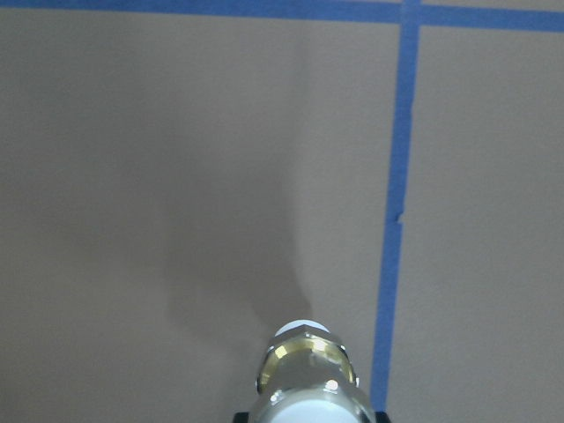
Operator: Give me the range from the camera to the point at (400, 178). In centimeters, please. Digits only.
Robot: 21.4
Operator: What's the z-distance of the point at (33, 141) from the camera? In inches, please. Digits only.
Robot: 8.1
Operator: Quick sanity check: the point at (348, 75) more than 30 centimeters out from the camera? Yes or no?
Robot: no
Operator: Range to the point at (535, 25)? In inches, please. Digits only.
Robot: 8.1
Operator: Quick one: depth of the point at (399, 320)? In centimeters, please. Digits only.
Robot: 22.4
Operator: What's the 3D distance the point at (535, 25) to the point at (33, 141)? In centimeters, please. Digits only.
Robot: 26.1
